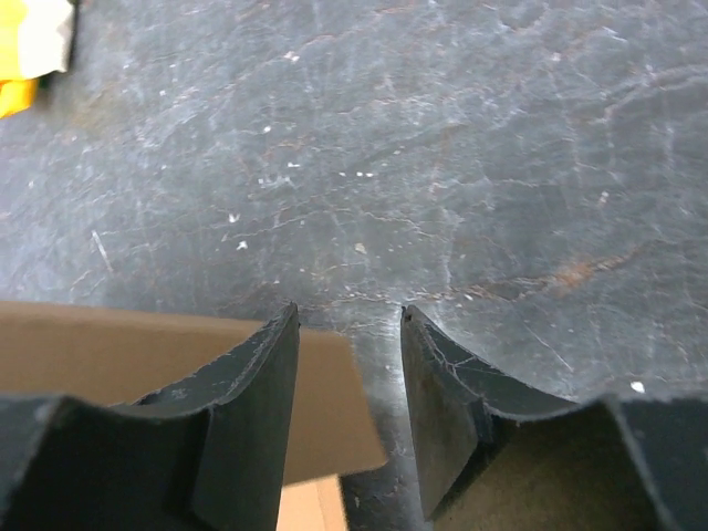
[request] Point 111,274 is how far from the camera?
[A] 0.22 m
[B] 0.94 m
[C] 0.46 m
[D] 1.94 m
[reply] C
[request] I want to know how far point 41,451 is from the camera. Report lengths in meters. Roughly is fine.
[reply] 0.03 m
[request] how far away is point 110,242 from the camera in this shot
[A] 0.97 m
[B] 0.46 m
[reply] B
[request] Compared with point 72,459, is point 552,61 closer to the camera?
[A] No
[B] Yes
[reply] A
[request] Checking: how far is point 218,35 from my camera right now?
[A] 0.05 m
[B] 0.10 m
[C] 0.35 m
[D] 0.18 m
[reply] C
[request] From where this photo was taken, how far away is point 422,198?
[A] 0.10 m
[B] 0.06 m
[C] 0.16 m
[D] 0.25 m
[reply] D
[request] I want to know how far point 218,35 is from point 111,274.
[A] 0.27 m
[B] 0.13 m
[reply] A
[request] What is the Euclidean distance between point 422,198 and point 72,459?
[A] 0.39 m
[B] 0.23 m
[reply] B
